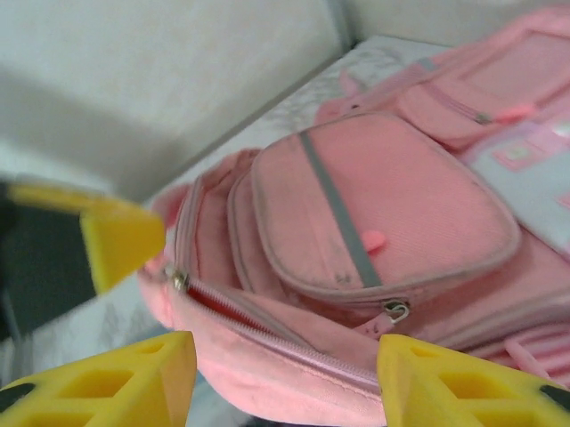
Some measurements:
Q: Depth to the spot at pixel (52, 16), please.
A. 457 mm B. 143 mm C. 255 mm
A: A
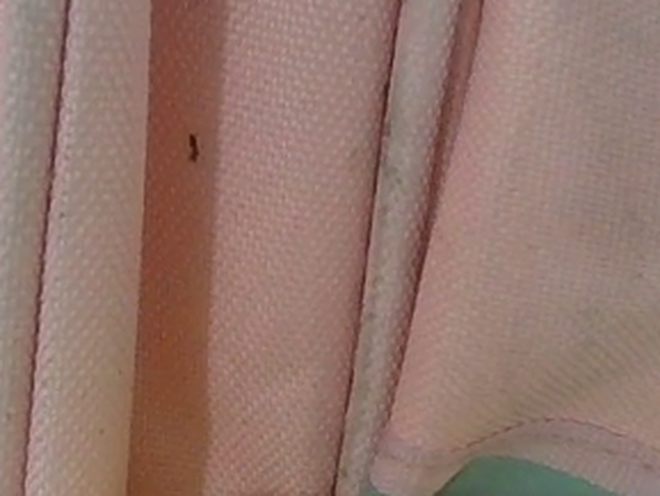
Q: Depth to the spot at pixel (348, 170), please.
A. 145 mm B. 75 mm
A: B
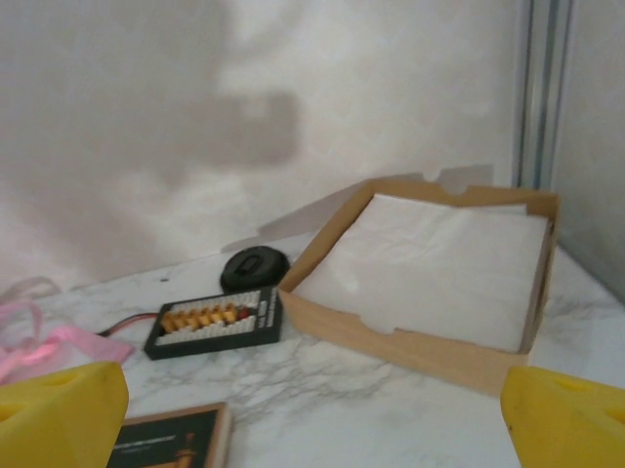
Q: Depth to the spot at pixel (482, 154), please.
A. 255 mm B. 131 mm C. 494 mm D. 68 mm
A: C
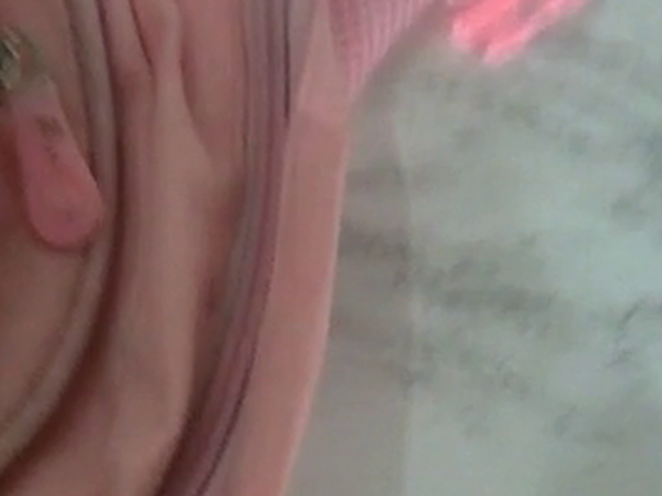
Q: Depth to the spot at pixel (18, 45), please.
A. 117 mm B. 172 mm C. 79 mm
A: B
